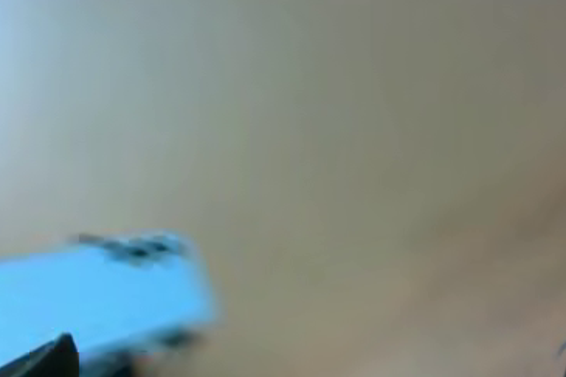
On which side, left or right, of the fingers is the white socket at pixel column 64, row 309?
left
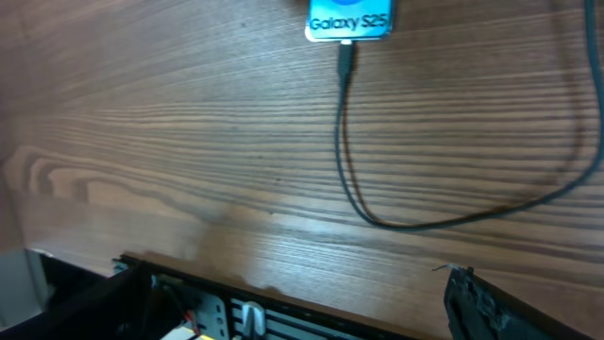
On which side, left or right, of the fingers is the black rail at pixel column 284, row 309?
left
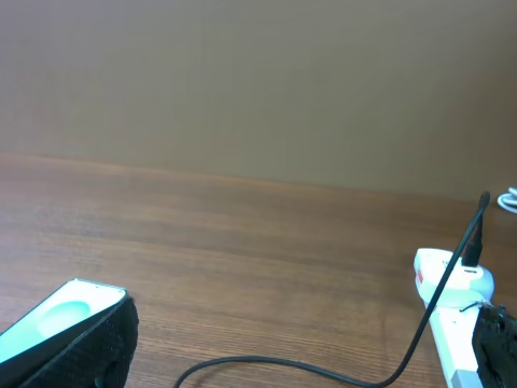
On which side, left or right, of the fingers is the socket at pixel column 456, row 286?
right
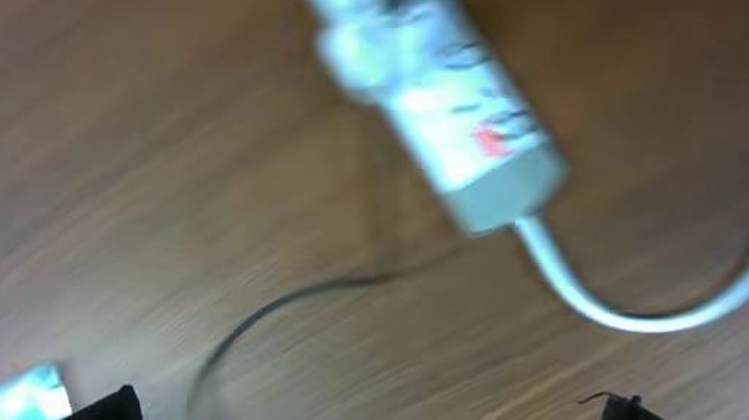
On which side, left or right, of the fingers is the socket at pixel column 441, row 90?
right
